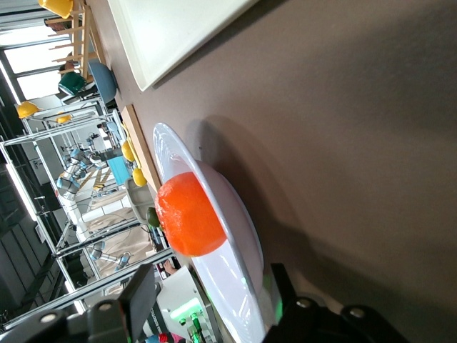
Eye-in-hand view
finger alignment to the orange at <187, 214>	left: 1 inch / up: 1 inch
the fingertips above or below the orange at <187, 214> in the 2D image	below
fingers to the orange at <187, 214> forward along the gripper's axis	2 inches
